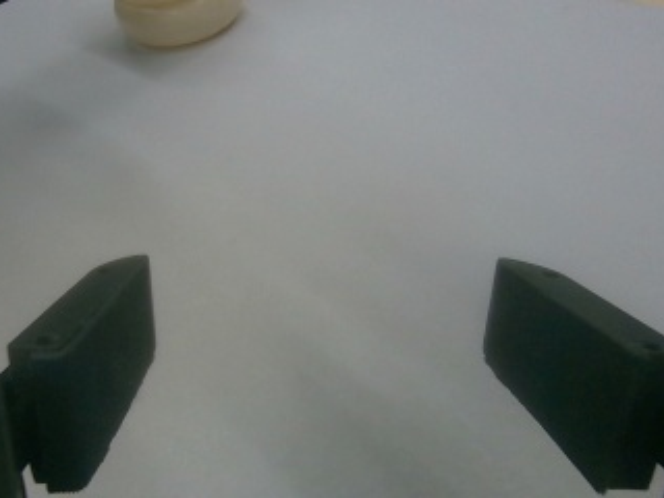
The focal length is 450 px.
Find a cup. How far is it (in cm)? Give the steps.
Pixel: (175, 23)
Opposite edges: (121, 24), (231, 24)
Apparent size = 231 - 121 = 110 px
Real size: about 8.5 cm
Distance from the camera = focal length * real size / apparent size = 450 * 8.5 / 110 = 34.8 cm
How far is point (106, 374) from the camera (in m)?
0.076
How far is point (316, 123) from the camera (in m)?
0.265
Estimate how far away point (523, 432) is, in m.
0.145
